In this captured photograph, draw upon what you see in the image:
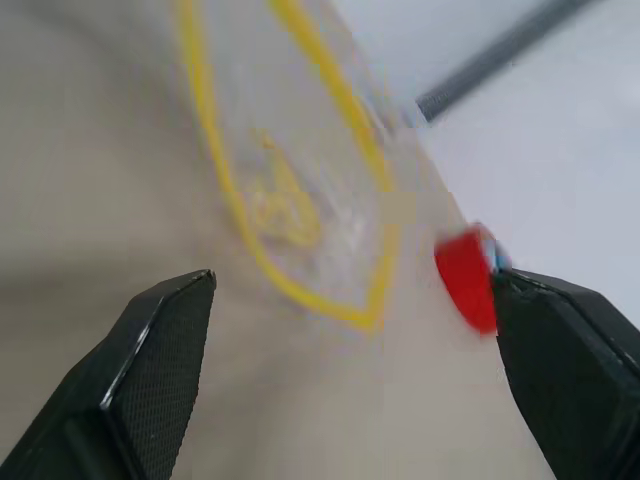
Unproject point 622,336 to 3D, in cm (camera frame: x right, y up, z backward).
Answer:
(4.9, -1.5, -6.1)

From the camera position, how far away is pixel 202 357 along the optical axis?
0.298 feet

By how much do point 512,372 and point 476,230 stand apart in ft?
1.277

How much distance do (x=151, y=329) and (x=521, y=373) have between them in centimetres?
7.3

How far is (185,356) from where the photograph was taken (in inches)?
3.14

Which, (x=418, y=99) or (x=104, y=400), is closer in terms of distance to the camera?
(x=104, y=400)

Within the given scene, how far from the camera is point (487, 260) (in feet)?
1.328

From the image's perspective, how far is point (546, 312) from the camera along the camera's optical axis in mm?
72

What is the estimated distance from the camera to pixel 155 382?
0.214 ft

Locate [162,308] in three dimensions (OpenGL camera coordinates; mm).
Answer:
(-28, -12, -71)

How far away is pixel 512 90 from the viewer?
77.4 cm

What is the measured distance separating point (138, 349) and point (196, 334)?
27 mm

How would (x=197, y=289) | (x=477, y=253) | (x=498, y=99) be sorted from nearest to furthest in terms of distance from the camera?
(x=197, y=289) < (x=477, y=253) < (x=498, y=99)

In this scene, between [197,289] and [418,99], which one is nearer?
[197,289]

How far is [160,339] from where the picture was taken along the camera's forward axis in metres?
0.068

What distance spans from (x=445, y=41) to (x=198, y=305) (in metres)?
0.882

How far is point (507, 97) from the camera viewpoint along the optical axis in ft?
2.544

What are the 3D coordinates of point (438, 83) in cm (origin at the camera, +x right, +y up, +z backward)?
(25.7, 32.5, -80.8)

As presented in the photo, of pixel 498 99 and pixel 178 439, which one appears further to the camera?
pixel 498 99

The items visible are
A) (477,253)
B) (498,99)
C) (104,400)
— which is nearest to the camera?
(104,400)

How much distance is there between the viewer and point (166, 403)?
69mm

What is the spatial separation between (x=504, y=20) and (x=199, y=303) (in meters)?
0.930

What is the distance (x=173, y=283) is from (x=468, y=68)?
87.0 cm
